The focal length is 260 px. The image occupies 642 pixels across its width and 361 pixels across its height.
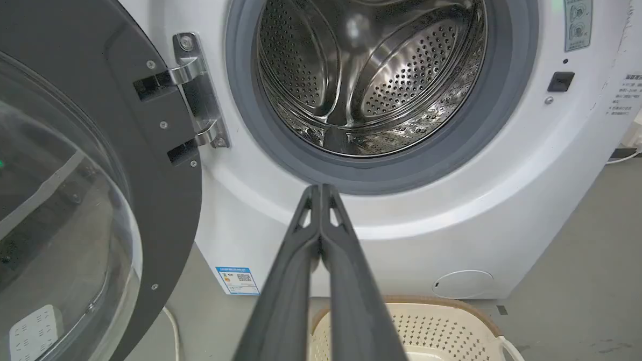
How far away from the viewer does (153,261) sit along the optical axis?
0.300 metres

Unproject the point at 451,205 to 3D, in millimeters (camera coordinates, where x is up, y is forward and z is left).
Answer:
(-38, 398, -199)

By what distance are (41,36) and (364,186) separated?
1.171 ft

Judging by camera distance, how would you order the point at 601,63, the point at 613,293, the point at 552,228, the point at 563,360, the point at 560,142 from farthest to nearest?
the point at 613,293 → the point at 563,360 → the point at 552,228 → the point at 560,142 → the point at 601,63

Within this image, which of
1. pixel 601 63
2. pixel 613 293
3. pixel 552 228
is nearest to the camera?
pixel 601 63

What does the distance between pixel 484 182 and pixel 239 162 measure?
0.353 metres

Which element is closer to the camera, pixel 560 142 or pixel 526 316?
pixel 560 142

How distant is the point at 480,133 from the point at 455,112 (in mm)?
66

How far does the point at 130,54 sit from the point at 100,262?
210mm

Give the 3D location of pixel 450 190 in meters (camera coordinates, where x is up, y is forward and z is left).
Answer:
(-0.015, 0.383, -0.190)

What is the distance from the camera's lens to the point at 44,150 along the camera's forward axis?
0.202 m

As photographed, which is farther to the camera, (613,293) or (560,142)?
(613,293)

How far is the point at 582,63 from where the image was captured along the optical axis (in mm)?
260

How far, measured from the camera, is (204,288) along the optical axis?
641mm

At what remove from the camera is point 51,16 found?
17.5 centimetres

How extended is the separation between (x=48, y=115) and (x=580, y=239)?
1.029 m

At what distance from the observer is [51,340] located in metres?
0.249

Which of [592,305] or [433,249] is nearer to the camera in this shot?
[433,249]

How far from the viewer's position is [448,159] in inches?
13.79

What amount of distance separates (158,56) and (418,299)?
48.0 cm

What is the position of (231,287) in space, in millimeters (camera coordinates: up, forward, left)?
(-233, 573, 196)

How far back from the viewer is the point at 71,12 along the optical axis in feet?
0.601

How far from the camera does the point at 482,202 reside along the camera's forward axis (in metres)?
0.378
